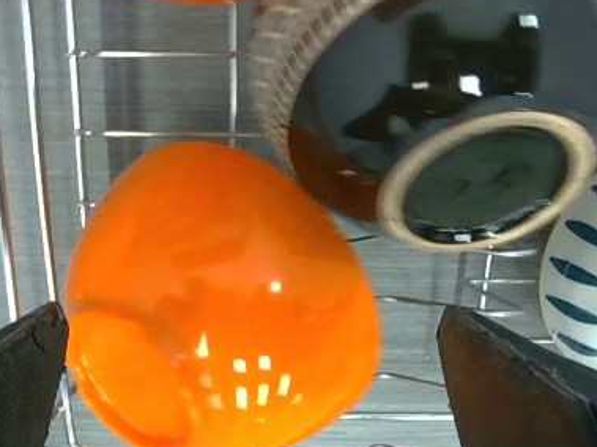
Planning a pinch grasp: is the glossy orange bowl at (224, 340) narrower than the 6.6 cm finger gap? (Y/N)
N

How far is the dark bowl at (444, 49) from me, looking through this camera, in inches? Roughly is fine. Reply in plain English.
The dark bowl at (444, 49) lies at roughly 5 in from the camera.

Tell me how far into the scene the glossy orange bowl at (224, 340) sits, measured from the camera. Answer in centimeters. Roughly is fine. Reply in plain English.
The depth of the glossy orange bowl at (224, 340) is 17 cm.

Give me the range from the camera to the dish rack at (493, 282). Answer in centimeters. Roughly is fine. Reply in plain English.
The dish rack at (493, 282) sits 30 cm from the camera.

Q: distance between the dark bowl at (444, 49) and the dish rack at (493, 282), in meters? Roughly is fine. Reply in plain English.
The Euclidean distance from the dark bowl at (444, 49) to the dish rack at (493, 282) measures 0.18 m.

